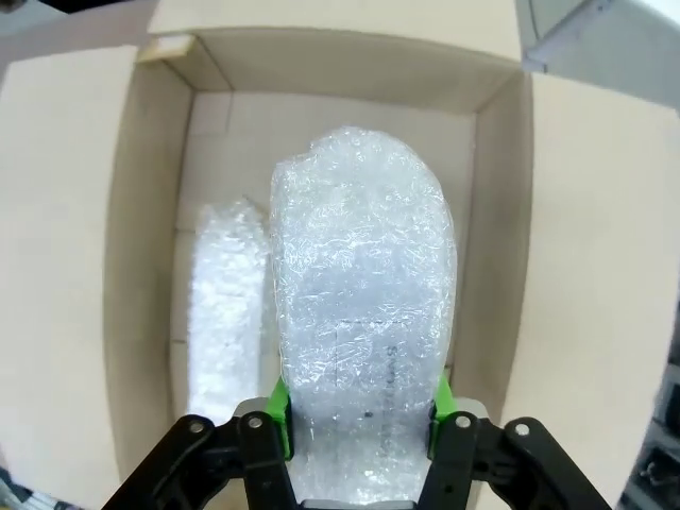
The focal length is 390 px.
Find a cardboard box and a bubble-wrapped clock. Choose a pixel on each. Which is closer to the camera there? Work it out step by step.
Cardboard box: pixel (499, 213), depth ~ 24.6 cm
Bubble-wrapped clock: pixel (361, 276), depth ~ 10.3 cm
Comparison: 10.3 < 24.6
Answer: bubble-wrapped clock
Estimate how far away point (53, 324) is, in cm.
20.2
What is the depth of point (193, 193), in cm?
30.6
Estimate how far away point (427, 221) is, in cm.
10.3
